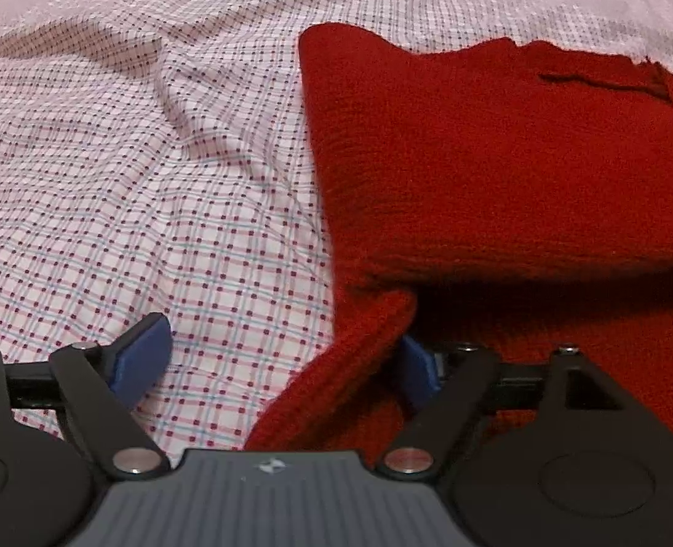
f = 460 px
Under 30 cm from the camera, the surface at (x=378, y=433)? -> Yep
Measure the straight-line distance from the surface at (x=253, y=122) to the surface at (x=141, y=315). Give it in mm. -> 115 mm
